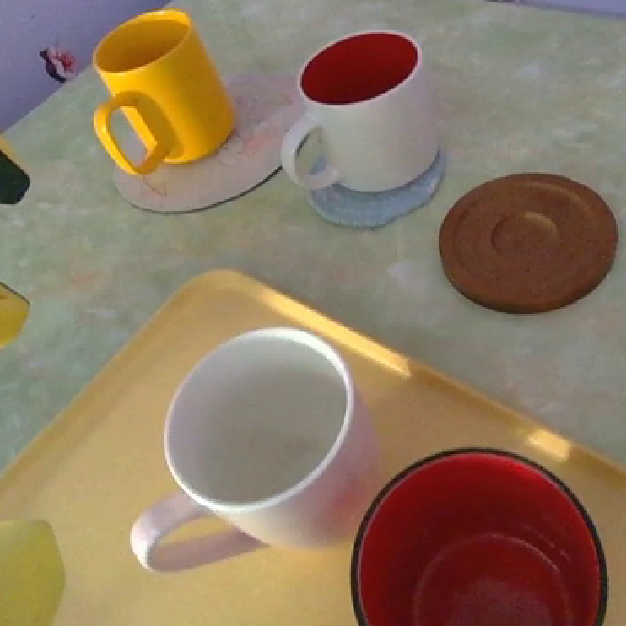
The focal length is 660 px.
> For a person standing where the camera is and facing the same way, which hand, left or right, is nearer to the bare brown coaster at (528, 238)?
right
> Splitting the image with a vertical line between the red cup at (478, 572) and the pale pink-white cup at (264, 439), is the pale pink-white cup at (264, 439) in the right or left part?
left
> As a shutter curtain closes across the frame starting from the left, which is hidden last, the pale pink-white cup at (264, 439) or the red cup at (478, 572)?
the red cup
